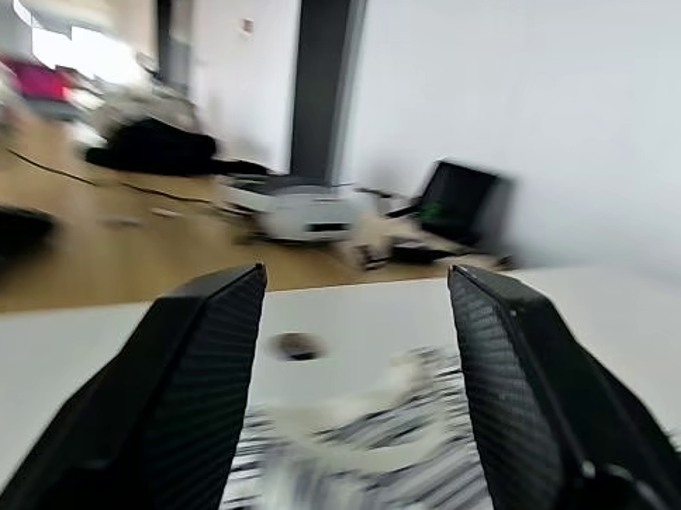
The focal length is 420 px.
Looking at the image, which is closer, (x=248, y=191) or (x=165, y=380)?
(x=165, y=380)

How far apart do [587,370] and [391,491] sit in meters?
0.230

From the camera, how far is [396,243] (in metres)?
0.703

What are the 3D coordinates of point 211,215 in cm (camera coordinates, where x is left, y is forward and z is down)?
(23.1, 78.4, -7.1)

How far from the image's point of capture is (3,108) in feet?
3.952

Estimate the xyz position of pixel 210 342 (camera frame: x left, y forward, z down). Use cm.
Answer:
(2.1, 7.1, 1.4)

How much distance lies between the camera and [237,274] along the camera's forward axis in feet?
0.292

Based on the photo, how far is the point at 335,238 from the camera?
0.690 metres

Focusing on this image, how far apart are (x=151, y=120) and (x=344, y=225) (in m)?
0.837

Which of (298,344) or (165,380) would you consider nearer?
(165,380)

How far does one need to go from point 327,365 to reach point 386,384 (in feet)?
0.175

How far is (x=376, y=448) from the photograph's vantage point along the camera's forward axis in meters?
0.282

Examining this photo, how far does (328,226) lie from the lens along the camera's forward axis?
0.677 metres

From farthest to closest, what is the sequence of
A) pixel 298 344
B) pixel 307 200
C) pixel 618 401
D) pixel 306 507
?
1. pixel 307 200
2. pixel 298 344
3. pixel 306 507
4. pixel 618 401

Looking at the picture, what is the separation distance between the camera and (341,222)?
691 millimetres

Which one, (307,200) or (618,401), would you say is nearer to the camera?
(618,401)

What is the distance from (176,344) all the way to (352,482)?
0.227 m

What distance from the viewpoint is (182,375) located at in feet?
0.208

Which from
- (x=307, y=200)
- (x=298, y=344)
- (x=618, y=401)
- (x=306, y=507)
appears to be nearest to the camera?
(x=618, y=401)

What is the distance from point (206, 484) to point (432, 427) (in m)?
0.271

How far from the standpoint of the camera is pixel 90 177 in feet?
2.951

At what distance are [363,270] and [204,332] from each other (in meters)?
0.566

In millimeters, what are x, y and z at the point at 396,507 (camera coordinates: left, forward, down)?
(-32, 240, 144)
